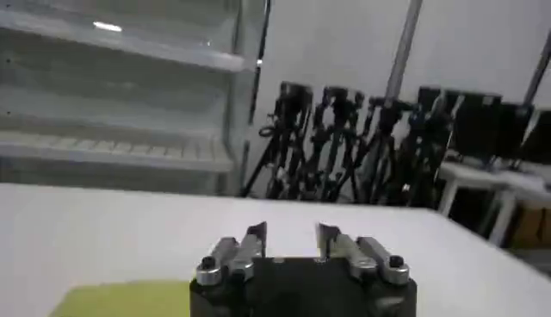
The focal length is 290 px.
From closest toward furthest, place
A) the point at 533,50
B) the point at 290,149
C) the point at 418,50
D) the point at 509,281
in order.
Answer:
1. the point at 509,281
2. the point at 290,149
3. the point at 418,50
4. the point at 533,50

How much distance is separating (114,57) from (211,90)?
0.41m

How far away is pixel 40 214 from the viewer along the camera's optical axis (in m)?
0.43

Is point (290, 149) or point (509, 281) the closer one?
point (509, 281)

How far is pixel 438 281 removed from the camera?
441 millimetres

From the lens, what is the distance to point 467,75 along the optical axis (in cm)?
198.3

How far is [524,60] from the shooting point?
2094mm

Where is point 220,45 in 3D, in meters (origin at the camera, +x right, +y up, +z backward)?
(-0.255, 0.535, -1.298)

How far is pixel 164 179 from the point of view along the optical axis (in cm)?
134.1

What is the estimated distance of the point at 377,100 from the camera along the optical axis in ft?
4.79

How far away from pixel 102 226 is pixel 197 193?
98.0cm

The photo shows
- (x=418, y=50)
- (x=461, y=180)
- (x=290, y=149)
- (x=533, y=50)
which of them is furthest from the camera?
(x=533, y=50)

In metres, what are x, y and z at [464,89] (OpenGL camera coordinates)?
(1.341, 0.520, -2.010)

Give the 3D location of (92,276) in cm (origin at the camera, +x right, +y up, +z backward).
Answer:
(-21.2, -13.1, -32.5)

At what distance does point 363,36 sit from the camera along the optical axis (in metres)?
1.67

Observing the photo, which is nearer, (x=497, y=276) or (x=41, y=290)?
(x=41, y=290)

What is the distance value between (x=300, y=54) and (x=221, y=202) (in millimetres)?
1224

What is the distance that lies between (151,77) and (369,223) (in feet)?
3.58

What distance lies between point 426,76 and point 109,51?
1851mm

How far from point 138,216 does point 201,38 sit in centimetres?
103.2

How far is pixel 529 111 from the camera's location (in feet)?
5.25

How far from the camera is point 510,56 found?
2.04 m

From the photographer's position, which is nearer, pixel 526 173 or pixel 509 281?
pixel 509 281
